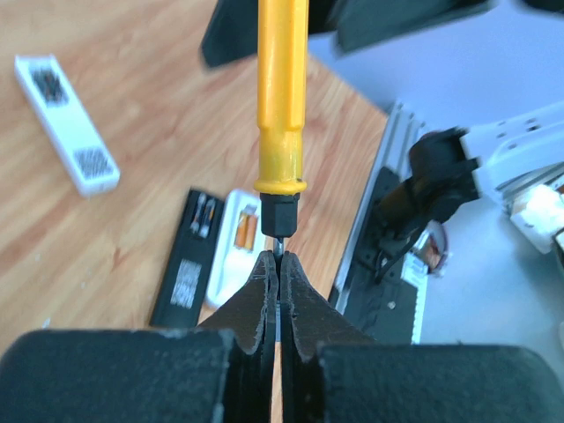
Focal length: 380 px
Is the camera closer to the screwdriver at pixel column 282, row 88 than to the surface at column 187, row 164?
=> yep
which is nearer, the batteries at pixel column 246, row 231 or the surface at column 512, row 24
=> the batteries at pixel column 246, row 231
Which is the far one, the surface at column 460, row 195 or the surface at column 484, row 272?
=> the surface at column 484, row 272
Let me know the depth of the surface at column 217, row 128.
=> 469mm
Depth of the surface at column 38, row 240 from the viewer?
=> 306mm
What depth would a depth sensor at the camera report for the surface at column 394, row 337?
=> 436mm
